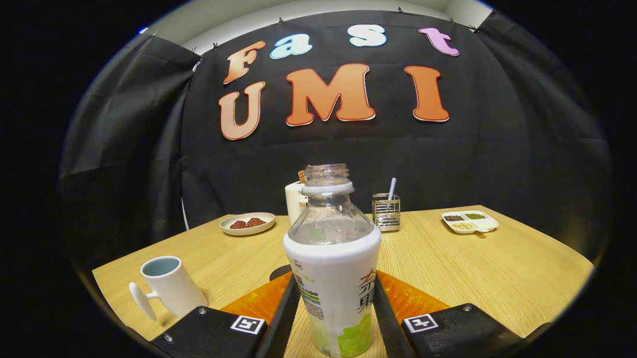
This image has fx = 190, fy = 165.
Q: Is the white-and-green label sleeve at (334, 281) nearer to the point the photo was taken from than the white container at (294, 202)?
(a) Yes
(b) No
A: a
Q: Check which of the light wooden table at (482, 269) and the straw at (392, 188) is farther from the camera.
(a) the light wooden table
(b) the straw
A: b
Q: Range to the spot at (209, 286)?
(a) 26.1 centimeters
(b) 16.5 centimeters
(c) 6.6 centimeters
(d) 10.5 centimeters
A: a
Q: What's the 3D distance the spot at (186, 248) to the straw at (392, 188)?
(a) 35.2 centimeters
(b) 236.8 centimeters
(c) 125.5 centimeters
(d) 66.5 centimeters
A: d
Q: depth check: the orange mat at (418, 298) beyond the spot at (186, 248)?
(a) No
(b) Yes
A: a
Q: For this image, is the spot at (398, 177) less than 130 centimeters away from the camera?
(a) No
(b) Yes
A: b
